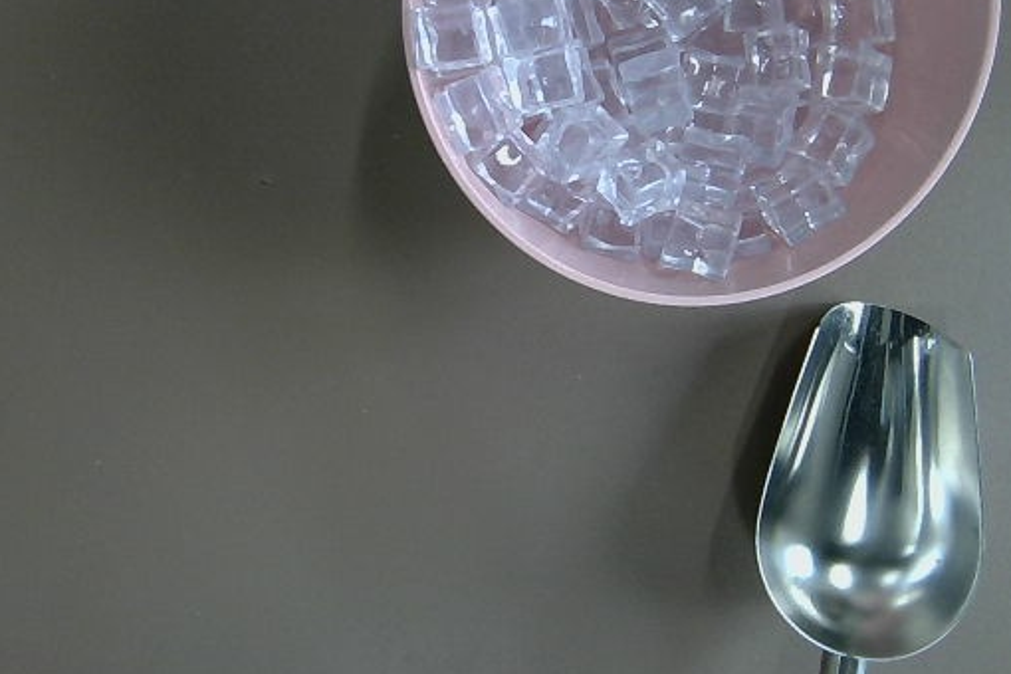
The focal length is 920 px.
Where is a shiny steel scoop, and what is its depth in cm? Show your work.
Location: (869, 524)
Endpoints: (758, 532), (980, 532)
Size in the image = 980 - 758 = 222 px
Actual size ≈ 9.6 cm
Depth = focal length × actual size / size in the image = 920 × 9.6 / 222 = 39.8 cm
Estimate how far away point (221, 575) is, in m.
0.428
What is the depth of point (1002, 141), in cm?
40.7
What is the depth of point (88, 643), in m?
0.432
